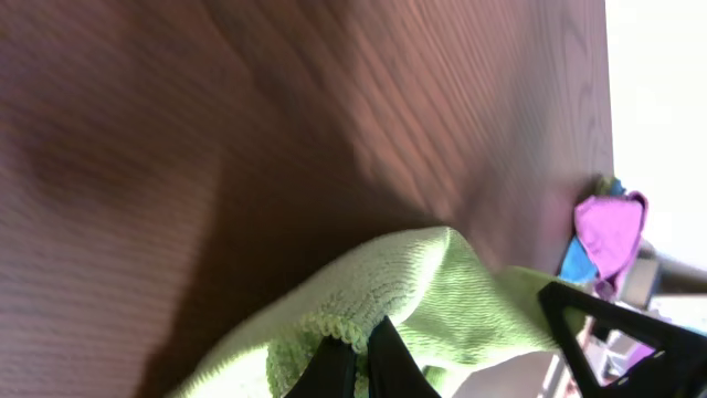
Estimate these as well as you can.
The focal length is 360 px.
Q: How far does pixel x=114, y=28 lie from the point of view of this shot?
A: 102 millimeters
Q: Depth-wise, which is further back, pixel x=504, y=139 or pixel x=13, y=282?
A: pixel x=504, y=139
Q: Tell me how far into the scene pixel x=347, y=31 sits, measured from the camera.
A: 162 millimeters
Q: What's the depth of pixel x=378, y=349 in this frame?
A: 71 millimeters
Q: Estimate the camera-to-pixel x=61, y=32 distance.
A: 95 millimeters
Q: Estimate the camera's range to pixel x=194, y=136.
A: 127 millimeters
